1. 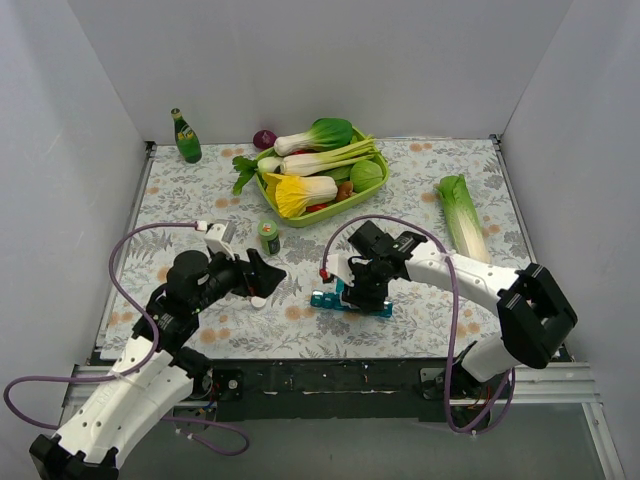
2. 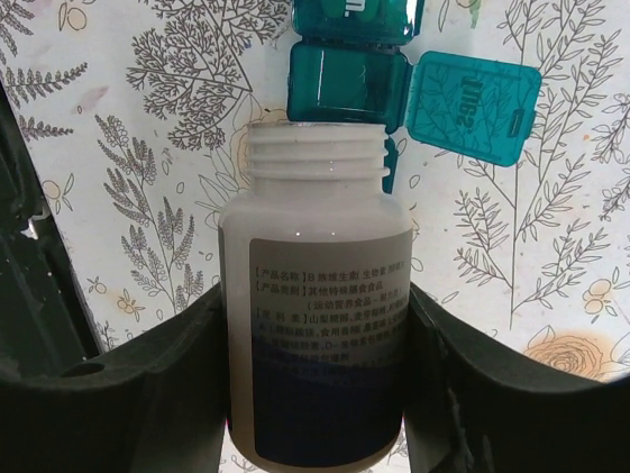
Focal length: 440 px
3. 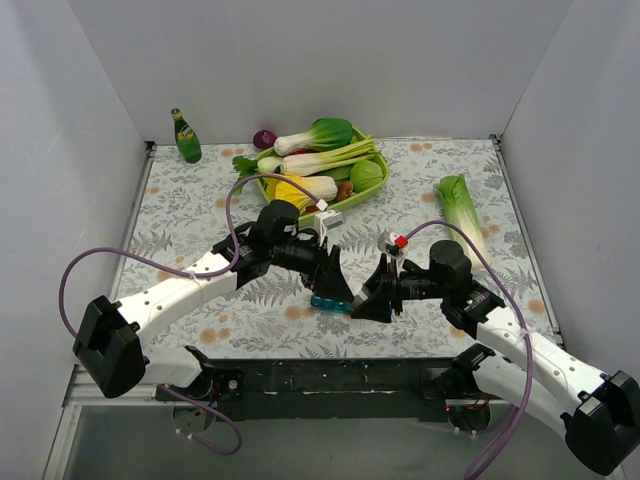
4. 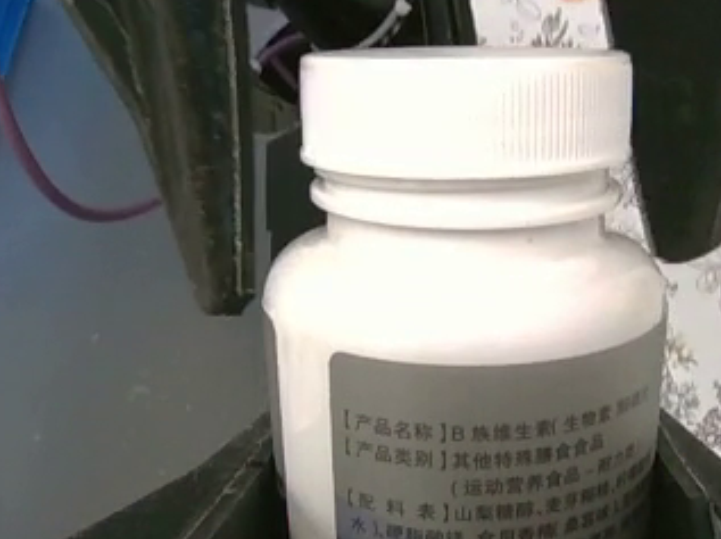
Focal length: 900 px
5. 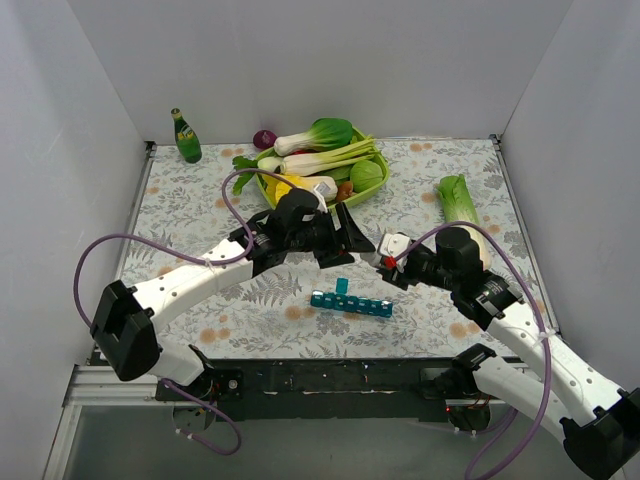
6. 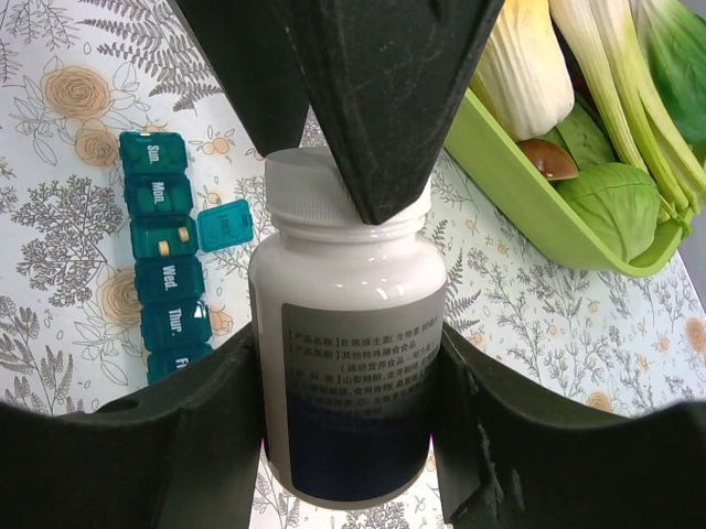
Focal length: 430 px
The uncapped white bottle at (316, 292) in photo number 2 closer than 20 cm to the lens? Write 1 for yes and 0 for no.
1
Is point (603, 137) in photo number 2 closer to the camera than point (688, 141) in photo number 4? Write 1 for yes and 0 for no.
0
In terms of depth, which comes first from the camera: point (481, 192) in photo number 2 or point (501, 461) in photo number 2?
point (501, 461) in photo number 2
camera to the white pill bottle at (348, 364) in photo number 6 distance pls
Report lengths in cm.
9.5 cm
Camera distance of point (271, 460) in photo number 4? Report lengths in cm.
11.6 cm
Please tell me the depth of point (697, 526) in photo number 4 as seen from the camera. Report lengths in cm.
9.0 cm
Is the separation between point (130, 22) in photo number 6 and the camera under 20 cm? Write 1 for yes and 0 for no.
0
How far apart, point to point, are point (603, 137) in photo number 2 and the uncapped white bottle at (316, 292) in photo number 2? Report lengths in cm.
14.1 cm
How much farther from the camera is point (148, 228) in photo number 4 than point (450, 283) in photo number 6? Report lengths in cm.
17.1 cm
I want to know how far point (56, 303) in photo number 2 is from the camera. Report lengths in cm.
22.5 cm
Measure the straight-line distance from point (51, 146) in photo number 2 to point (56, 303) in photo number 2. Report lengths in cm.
8.6 cm
